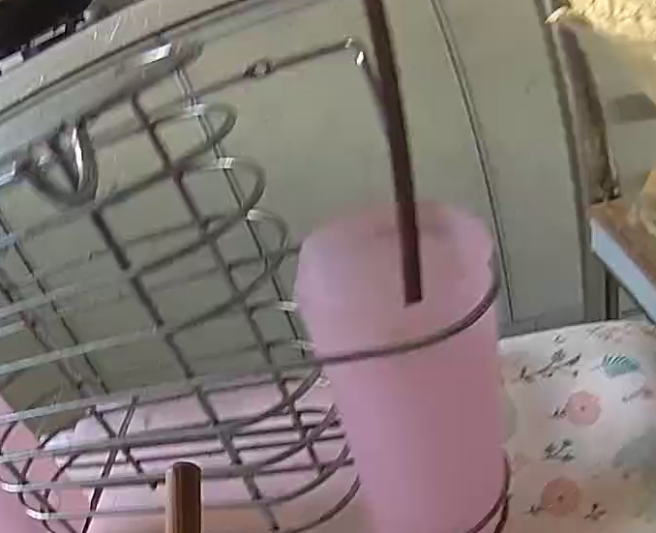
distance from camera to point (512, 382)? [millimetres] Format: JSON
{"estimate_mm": 330}
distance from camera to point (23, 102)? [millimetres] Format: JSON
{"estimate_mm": 836}
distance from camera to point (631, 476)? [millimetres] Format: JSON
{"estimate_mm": 253}
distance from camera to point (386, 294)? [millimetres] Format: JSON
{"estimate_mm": 157}
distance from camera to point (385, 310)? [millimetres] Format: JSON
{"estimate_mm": 152}
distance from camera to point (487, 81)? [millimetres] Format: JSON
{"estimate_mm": 883}
